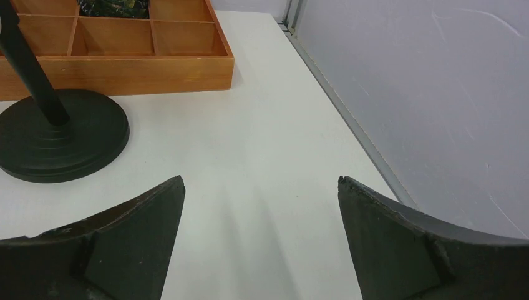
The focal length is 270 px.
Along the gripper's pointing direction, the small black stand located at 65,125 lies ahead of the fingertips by 9.7 cm.
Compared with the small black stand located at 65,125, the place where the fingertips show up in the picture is lower.
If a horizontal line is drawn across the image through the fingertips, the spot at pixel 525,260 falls below it.
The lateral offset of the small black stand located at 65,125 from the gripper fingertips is 18.6 cm to the left.
